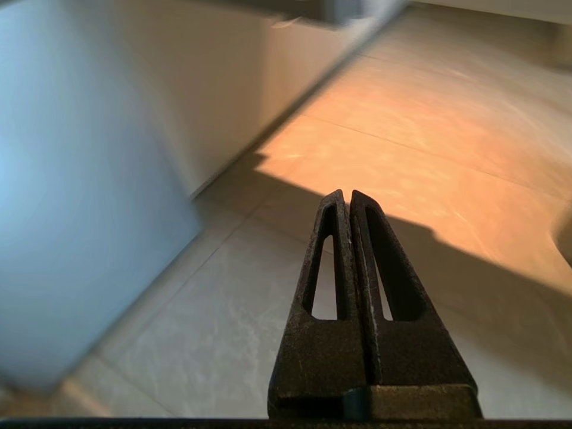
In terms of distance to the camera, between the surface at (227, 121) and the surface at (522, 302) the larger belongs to the surface at (227, 121).
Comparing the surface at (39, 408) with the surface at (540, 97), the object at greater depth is the surface at (540, 97).
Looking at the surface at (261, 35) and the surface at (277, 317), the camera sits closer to the surface at (277, 317).
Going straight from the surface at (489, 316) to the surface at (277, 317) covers 0.594 meters.
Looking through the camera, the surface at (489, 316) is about 1.048 meters away.
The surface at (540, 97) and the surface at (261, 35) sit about 1.242 meters from each other.
